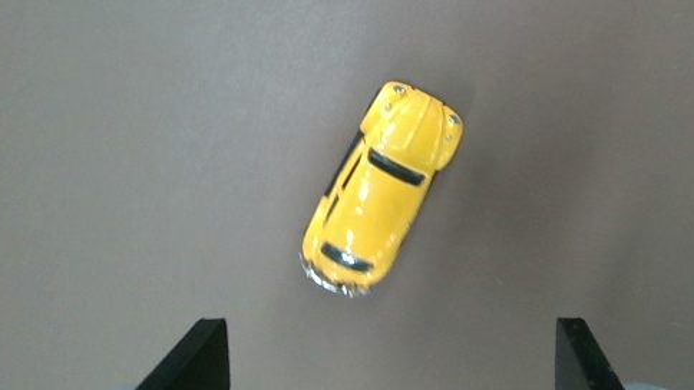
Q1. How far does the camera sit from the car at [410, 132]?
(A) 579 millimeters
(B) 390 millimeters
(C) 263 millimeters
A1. C

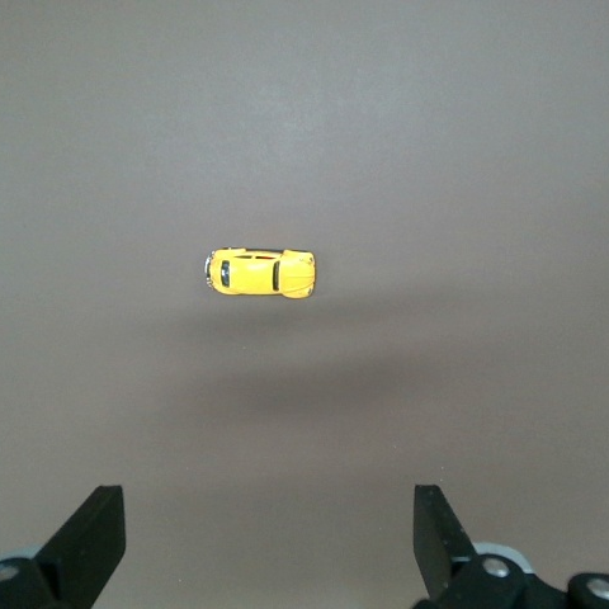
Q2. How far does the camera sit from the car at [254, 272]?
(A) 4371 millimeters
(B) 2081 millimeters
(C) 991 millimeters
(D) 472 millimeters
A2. D

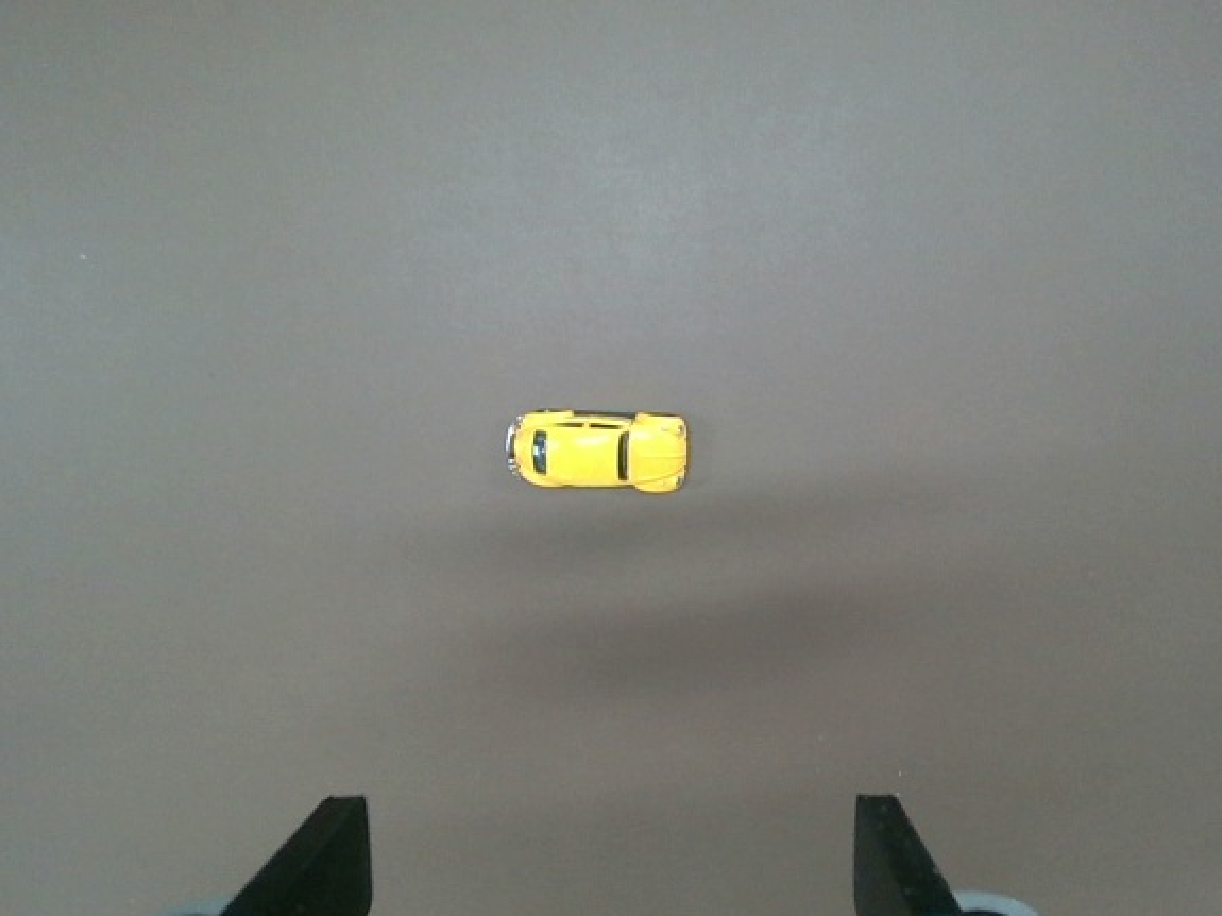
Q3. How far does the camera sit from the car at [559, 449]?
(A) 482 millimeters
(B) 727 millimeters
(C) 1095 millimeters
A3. A

